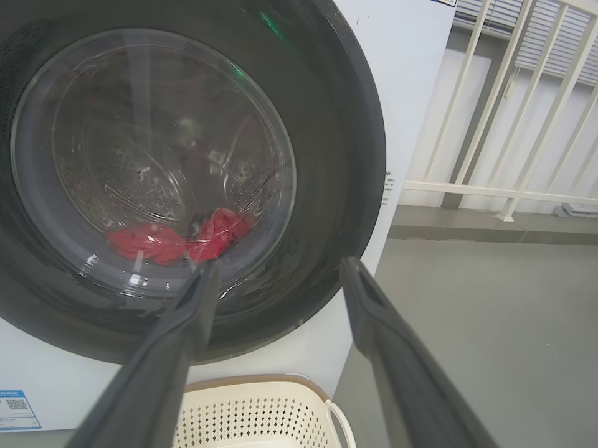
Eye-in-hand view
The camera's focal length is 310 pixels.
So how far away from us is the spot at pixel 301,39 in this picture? about 0.27 m
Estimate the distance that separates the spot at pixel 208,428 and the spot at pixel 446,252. about 1.25 m
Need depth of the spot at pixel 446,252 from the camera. about 1.41 m
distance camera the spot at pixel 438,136 about 1.48 m
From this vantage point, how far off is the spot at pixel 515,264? about 1.38 m
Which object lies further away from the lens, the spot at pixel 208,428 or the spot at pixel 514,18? the spot at pixel 514,18
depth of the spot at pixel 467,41 about 1.35 m
